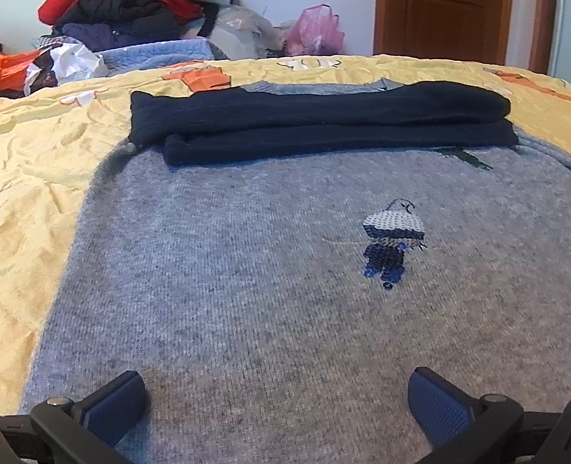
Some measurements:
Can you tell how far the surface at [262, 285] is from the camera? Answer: 180 mm
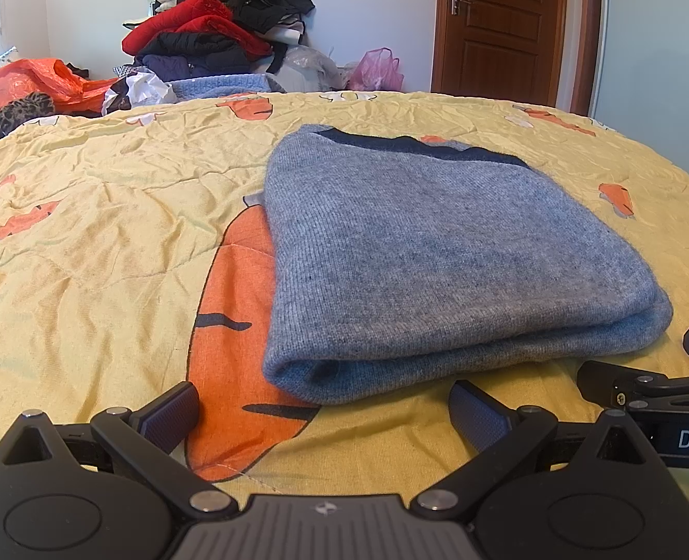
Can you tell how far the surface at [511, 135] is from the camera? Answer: 483 mm
